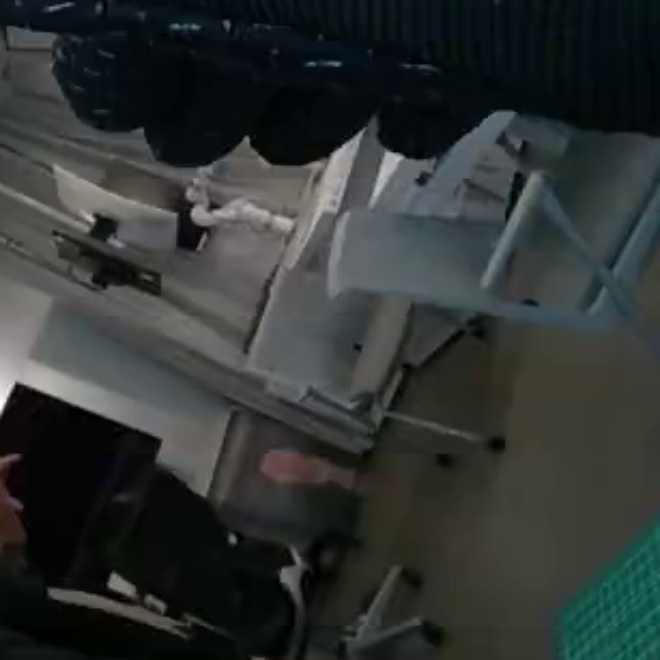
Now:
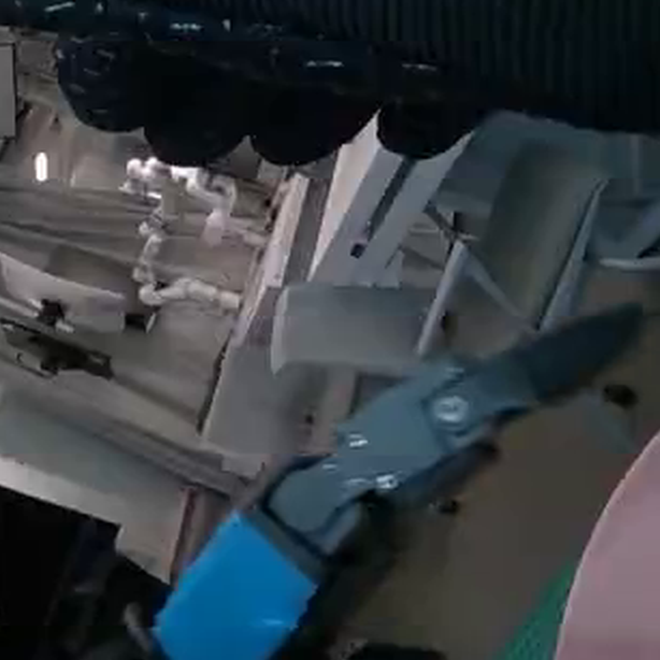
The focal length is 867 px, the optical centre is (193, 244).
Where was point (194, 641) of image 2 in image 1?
moved
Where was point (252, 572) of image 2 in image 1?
moved
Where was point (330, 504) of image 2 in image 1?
moved
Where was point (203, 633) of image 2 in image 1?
moved
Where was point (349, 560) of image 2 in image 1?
moved
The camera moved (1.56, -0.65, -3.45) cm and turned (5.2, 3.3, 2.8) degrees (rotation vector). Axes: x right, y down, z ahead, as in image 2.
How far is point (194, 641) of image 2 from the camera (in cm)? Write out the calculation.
Same point in image 1: it moved, so can't triangulate
Depth by eye ~ 23.2 cm
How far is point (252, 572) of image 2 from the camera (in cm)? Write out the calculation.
Same point in image 1: it moved, so can't triangulate
Depth by eye ~ 22.8 cm
